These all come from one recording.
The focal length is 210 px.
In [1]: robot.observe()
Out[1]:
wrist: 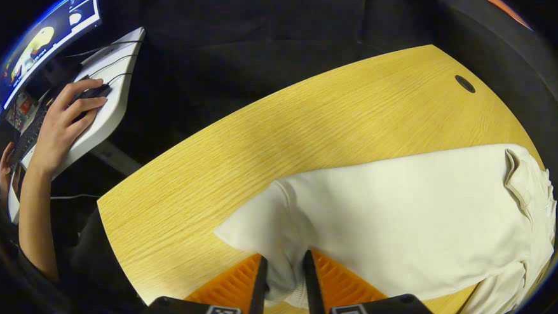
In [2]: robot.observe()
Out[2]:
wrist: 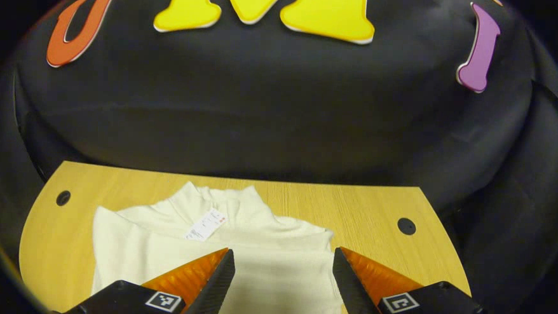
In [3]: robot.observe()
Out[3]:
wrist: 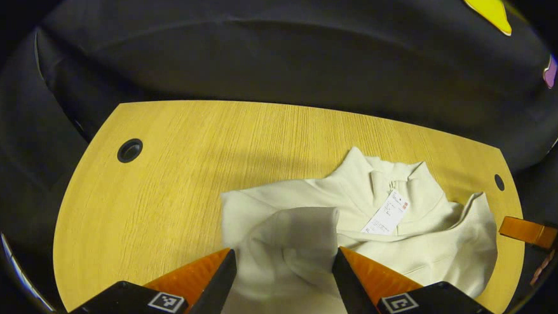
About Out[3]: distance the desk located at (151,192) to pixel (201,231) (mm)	105
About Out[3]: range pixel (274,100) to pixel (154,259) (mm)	373
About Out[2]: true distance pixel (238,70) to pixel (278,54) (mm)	63
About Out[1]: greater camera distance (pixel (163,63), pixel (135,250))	pixel (163,63)
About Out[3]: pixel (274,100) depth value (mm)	396
